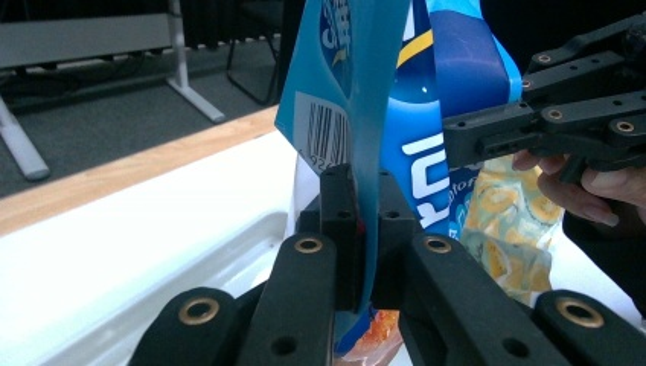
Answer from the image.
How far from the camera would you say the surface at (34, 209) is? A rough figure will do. 36 centimeters
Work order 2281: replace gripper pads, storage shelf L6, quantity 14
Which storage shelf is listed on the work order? Shelf L6
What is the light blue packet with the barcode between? It is between the jaws of the black gripper in front.
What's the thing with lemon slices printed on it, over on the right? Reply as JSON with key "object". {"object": "bag"}
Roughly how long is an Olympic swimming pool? 50 metres
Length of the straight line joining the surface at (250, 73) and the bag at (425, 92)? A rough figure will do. 214 centimeters
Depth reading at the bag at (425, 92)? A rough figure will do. 11 centimeters
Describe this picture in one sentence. A black gripper holds a light blue packet above a white surface, with other packets, a second gripper and a person's hand on the right.
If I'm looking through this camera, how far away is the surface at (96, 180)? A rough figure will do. 41 centimeters
